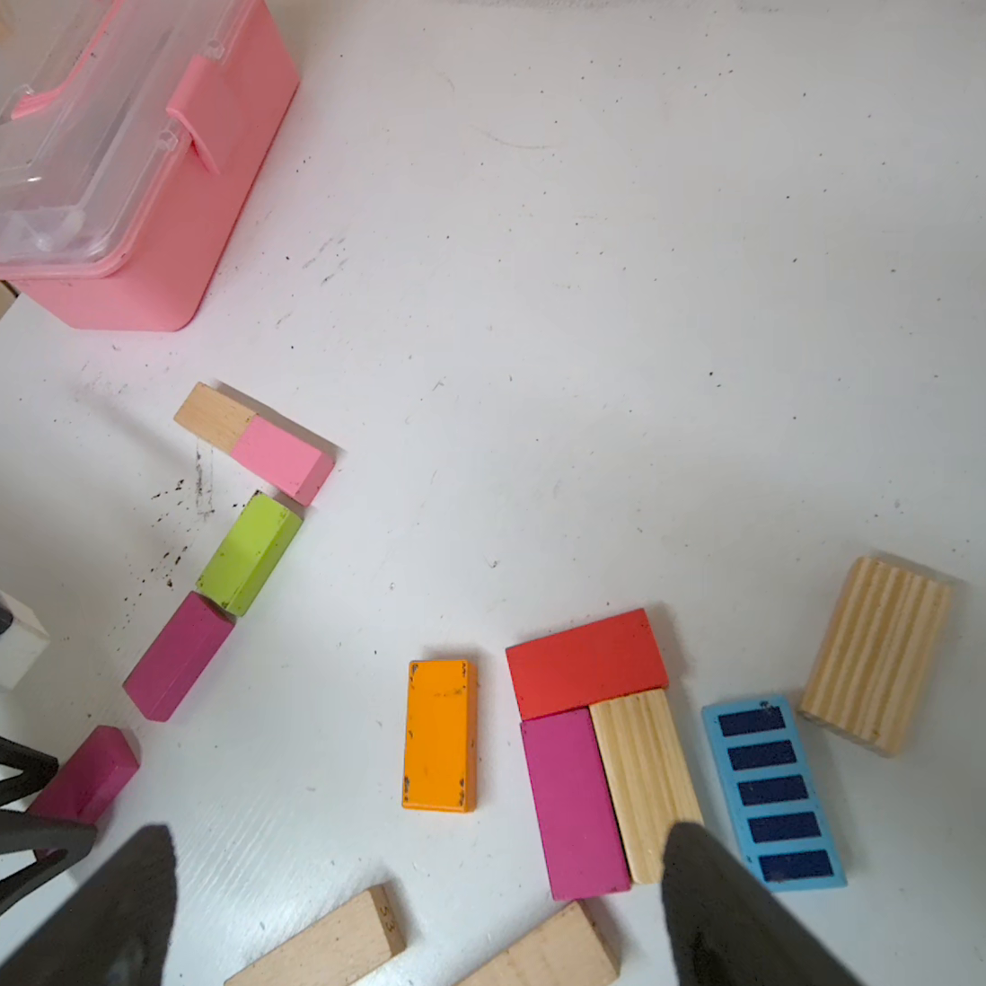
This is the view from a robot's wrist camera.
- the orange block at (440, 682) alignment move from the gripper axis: right: 1.4 centimeters, down: 8.9 centimeters
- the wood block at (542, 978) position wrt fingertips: right: 4.8 centimeters, down: 14.4 centimeters, forward: 6.3 centimeters
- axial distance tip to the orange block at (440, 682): 14.7 centimeters
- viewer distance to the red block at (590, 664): 24.8 centimeters
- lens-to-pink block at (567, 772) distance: 23.6 centimeters
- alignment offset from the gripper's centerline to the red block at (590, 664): right: 7.5 centimeters, down: 7.1 centimeters
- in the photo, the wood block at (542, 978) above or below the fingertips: below
